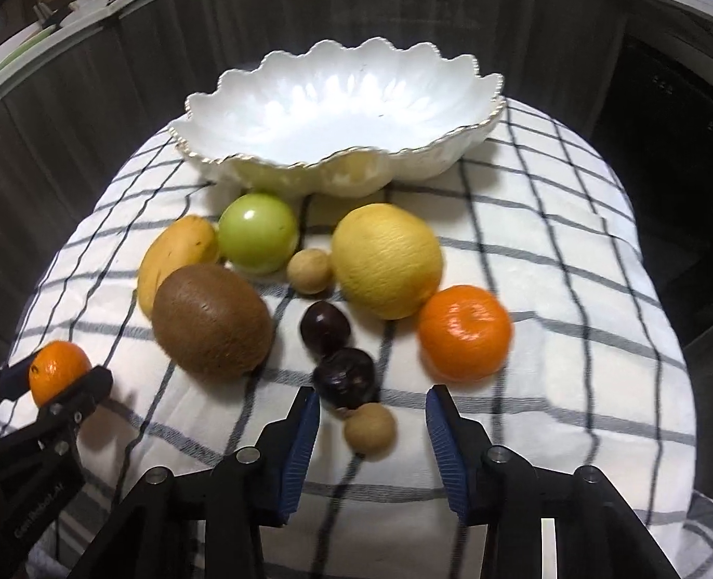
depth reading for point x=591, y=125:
59.3 cm
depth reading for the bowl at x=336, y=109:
31.2 cm
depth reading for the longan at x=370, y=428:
12.3 cm
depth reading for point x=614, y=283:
17.4 cm
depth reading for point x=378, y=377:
15.4 cm
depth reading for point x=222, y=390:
15.4 cm
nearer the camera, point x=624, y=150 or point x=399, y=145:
Point x=399, y=145
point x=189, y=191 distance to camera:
25.9 cm
